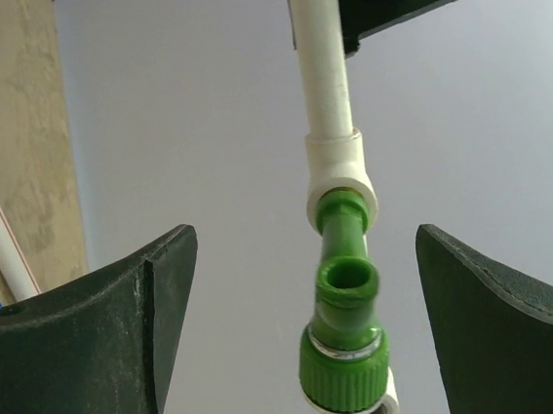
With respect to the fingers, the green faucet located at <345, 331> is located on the right.
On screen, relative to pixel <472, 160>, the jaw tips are lower.
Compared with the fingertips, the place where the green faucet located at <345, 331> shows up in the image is lower.
